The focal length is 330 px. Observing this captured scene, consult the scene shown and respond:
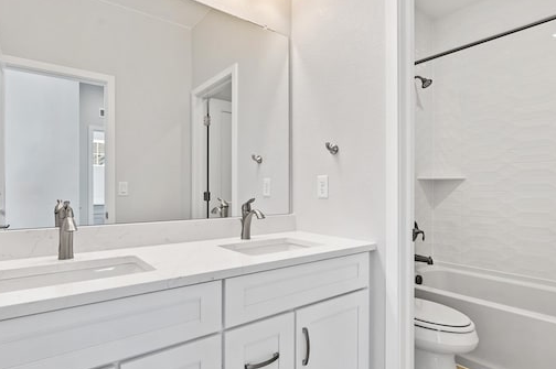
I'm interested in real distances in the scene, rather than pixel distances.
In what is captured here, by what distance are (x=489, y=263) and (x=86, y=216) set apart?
2606 mm

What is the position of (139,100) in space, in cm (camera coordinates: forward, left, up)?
(142, 61, 37)

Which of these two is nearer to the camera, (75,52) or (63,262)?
(63,262)

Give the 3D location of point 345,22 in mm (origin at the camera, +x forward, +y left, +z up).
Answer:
(1612, -329, 790)

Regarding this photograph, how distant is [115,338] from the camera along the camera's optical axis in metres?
0.78

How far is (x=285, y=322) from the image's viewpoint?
3.69 ft

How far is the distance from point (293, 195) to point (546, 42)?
1953 millimetres

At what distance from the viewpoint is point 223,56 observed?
67.2 inches

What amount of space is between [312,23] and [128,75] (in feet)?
3.34

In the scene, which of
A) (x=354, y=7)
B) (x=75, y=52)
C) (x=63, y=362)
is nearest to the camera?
(x=63, y=362)

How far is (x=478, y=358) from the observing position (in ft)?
6.73

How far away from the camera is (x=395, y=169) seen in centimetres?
138

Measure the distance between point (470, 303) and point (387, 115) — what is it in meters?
1.47

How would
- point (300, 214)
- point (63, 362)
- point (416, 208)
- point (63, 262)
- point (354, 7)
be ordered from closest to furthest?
point (63, 362) → point (63, 262) → point (354, 7) → point (300, 214) → point (416, 208)

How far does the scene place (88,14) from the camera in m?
1.30

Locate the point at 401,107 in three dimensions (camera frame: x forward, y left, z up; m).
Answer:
(1.39, -0.51, 0.32)

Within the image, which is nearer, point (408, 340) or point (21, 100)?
point (21, 100)

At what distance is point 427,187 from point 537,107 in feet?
2.91

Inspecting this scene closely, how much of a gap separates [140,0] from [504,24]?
2.43 metres

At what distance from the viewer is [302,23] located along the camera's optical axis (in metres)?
1.87

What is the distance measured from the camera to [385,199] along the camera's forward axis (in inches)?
56.2

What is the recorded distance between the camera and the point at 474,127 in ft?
8.27

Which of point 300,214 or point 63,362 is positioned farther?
point 300,214
